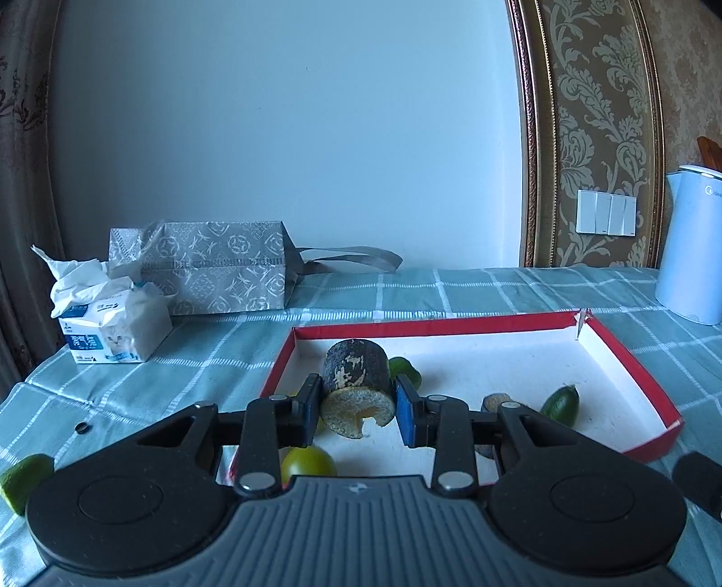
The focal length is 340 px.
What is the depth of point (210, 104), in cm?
61.2
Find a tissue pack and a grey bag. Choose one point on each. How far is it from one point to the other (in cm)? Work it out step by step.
Tissue pack: at (108, 325), depth ≈ 30.7 cm
Grey bag: at (211, 270), depth ≈ 43.2 cm
Gap across the image ≈ 10.9 cm
Depth gap = 43.2 - 30.7 = 12.5 cm
Distance = √(gap across the image² + depth gap²) = √(10.9² + 12.5²) = 16.6 cm
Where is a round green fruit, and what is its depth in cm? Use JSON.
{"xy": [309, 465], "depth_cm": 17.7}
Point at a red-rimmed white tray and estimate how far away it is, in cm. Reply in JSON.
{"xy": [632, 361], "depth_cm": 22.2}
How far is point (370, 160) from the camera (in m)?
0.646
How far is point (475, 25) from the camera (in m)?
0.499
